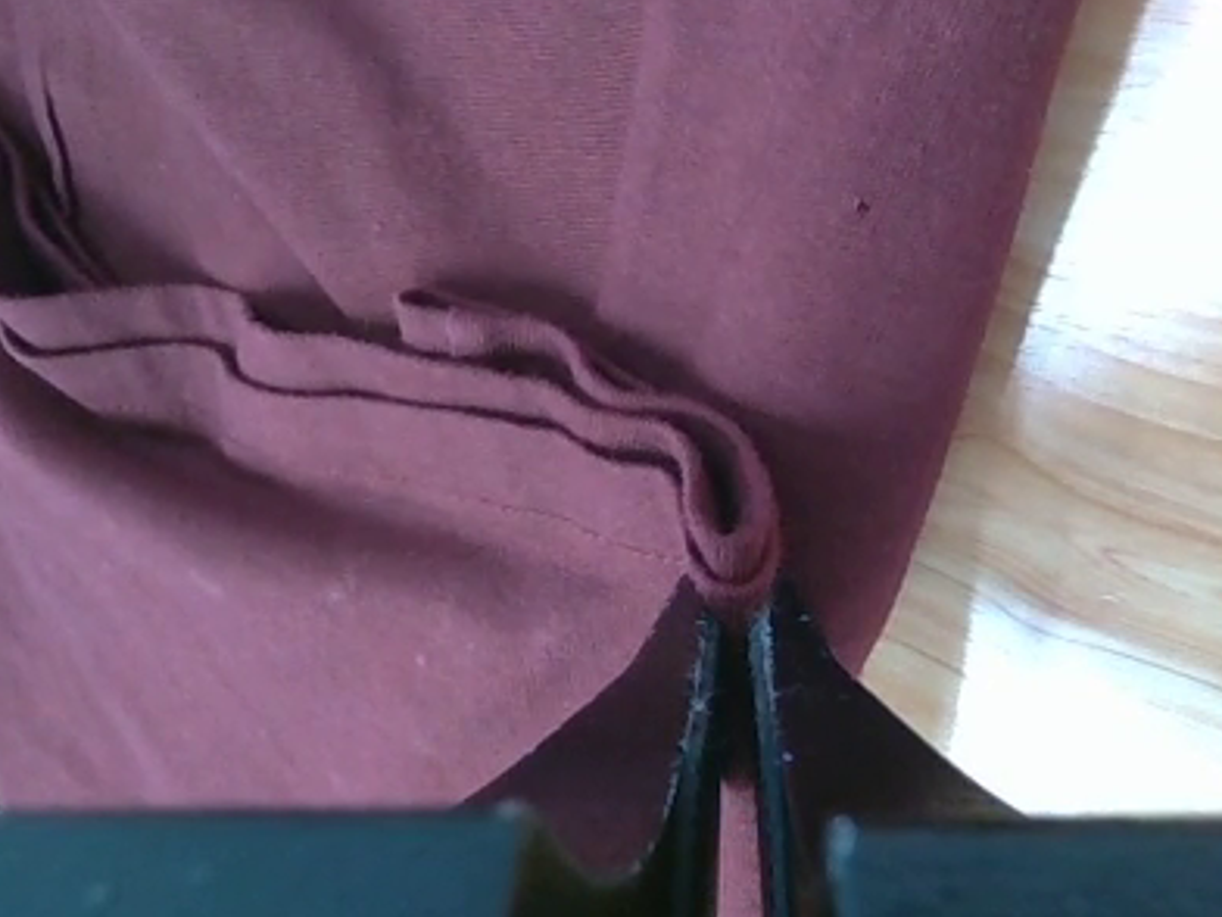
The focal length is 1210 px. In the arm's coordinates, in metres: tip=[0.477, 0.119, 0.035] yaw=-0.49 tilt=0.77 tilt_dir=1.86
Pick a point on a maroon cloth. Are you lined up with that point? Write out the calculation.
Maroon cloth: at (456, 70)
Going straight down, the gripper lands at: (812, 553)
Offset right in the picture: about -0.058 m
Offset up in the picture: about 0.061 m
Picture right, in the arm's axes = (cos(yaw), sin(yaw)) = (cos(-0.49), sin(-0.49)) = (0.882, -0.471)
Picture up, in the arm's axes = (-sin(yaw), cos(yaw)) = (0.471, 0.882)
Move = offset right * picture right + offset up * picture up = -0.058 * (0.882, -0.471) + 0.061 * (0.471, 0.882) = (-0.022, 0.081) m
Goal = tip + move = (0.477, 0.119) + (-0.022, 0.081) = (0.455, 0.200) m
Distance to move = sqrt((-0.022)^2 + 0.081^2) = 0.084 m
Lined up (within 0.02 m)? 0.084 >= 0.02, so no
